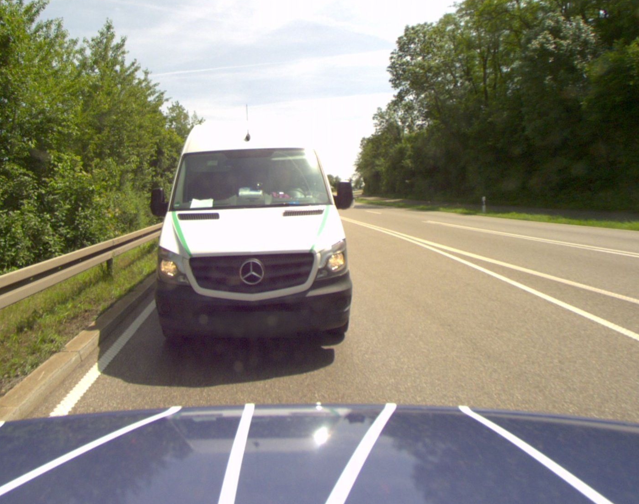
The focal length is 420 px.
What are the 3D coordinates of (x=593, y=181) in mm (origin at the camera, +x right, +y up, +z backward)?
(16238, 4542, -28265)

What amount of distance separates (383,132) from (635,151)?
154ft

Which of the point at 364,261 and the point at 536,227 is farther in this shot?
the point at 536,227

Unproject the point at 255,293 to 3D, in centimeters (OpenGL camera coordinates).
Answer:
(-57, -35, -357)

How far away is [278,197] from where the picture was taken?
5473mm

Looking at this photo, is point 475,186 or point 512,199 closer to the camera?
point 512,199

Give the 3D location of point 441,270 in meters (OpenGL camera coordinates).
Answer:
(2.50, -0.34, -9.70)

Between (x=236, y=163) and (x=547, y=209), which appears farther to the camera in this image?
(x=547, y=209)

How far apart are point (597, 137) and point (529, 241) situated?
16.1m

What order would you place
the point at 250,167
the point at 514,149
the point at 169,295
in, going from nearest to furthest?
the point at 169,295 < the point at 250,167 < the point at 514,149

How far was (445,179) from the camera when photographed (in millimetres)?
50882

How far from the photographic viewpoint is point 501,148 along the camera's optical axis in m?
33.4

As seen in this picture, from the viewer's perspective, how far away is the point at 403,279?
871 centimetres

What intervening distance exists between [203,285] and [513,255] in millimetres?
10106

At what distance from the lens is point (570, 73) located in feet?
90.7

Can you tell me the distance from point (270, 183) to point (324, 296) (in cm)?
243

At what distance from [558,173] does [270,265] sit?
32.1 metres

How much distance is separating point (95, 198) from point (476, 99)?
151ft

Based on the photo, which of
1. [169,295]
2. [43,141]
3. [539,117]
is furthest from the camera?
[539,117]

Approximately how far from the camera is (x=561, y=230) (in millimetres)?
18110

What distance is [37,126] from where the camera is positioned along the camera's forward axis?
9.53 meters

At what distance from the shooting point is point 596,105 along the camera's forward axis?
22.9 meters

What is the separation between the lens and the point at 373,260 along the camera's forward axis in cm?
1086
